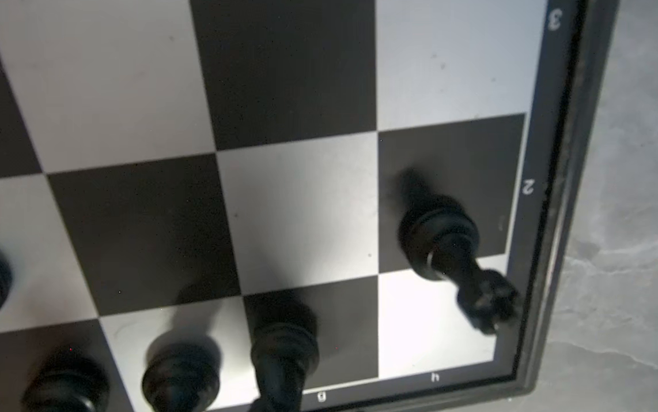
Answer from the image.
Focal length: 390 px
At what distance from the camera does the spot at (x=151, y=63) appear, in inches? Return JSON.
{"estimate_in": 2.9}
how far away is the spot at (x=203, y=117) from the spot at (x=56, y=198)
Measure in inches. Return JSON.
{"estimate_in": 1.4}
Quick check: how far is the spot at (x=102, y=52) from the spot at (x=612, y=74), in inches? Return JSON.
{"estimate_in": 5.2}
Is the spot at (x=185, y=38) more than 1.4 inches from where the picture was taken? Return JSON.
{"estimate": true}
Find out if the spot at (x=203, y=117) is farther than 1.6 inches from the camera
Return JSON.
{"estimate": true}
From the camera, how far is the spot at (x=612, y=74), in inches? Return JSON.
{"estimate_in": 4.5}
